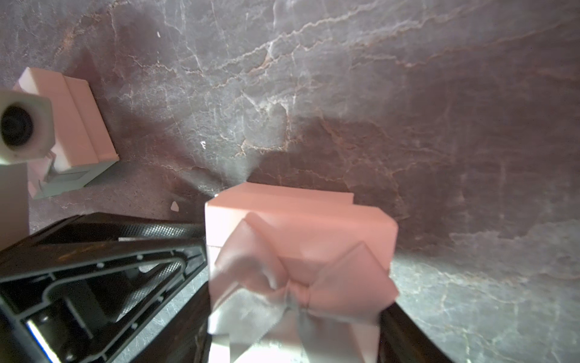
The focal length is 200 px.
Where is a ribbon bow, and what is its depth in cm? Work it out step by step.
Location: (351, 290)
Endpoints: (230, 289), (377, 318)
Apparent size = √((377 - 230)² + (318 - 289)²) = 150 px
Actual size ≈ 5.4 cm
Distance from the camera = focal length × actual size / apparent size = 200 × 5.4 / 150 = 7.2 cm
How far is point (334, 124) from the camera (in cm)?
11.7
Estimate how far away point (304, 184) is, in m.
0.129
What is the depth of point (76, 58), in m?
0.179
